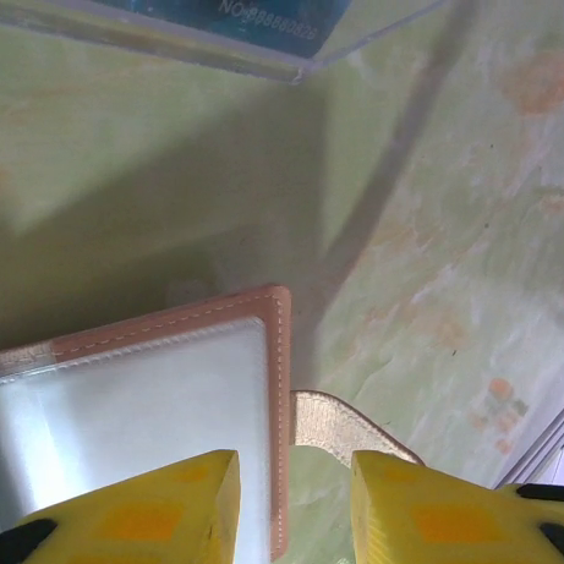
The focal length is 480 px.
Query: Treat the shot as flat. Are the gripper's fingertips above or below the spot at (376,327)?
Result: Below
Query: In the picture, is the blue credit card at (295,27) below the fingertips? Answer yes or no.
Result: No
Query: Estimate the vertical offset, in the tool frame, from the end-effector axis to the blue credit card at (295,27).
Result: Up 2.8 in
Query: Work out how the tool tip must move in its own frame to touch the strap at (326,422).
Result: Right 0.4 in; down 1.4 in; forward 1.7 in
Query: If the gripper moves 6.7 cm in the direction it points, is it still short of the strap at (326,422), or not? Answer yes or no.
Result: No
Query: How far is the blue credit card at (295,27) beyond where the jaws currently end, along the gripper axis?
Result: 2.2 in
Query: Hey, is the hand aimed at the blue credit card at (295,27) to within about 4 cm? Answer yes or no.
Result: No
